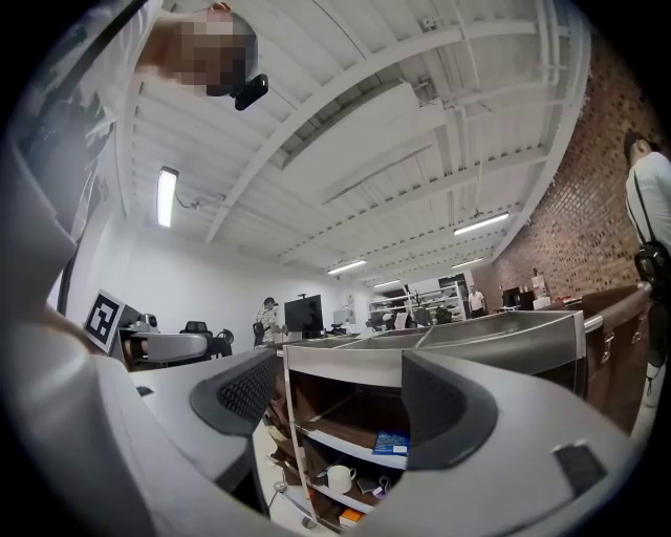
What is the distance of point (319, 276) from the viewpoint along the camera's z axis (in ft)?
16.962

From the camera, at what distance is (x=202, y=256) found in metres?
2.673

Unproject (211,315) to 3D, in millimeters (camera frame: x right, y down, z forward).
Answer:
(-2449, 900, 2548)

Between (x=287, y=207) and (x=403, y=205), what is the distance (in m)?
1.888

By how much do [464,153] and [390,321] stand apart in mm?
4948

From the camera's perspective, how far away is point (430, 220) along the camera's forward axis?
317.7 centimetres

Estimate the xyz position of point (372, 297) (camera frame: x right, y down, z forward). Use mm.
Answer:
(1244, 996, 5428)

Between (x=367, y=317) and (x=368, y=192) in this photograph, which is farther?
(x=367, y=317)

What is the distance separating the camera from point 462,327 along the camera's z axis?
1.692 ft

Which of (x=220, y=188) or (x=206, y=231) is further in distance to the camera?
(x=206, y=231)

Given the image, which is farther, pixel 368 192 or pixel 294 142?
pixel 368 192

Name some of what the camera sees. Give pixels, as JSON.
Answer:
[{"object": "blue packet", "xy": [390, 442]}, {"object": "white cup", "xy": [339, 477]}]

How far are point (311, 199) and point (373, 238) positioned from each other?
78.25 inches

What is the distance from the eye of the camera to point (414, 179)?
2078 millimetres

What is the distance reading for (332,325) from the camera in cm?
465.8

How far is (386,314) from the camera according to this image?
204.71 inches

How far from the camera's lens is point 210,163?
141.3 cm

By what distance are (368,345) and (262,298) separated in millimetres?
3546
